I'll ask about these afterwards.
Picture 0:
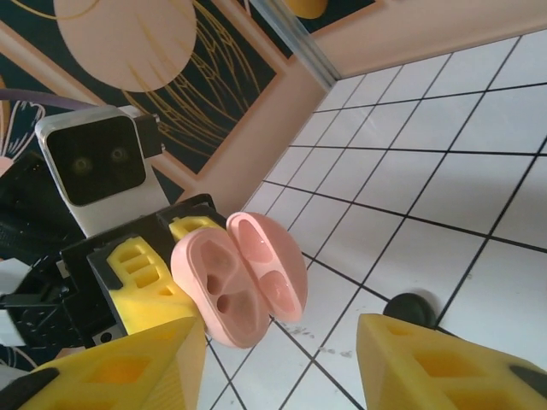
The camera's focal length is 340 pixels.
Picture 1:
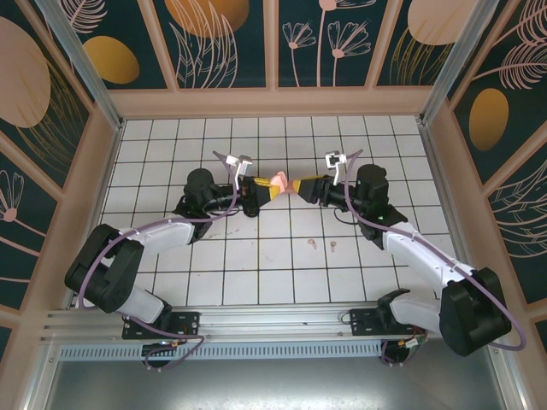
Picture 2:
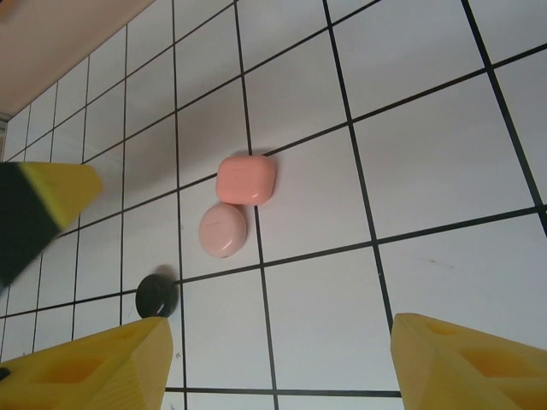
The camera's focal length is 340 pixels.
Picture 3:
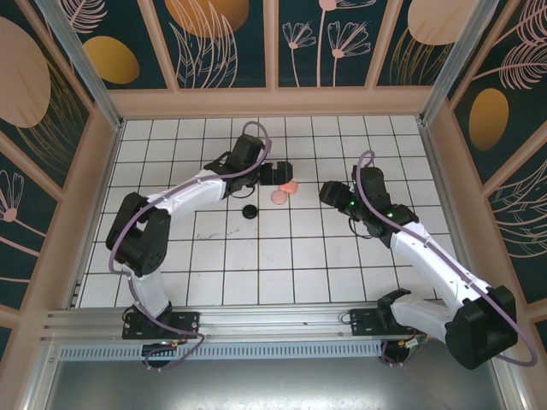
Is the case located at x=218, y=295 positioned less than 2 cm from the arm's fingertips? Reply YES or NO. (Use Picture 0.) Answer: NO
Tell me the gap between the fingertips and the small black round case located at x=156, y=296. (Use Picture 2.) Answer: 27.3 cm
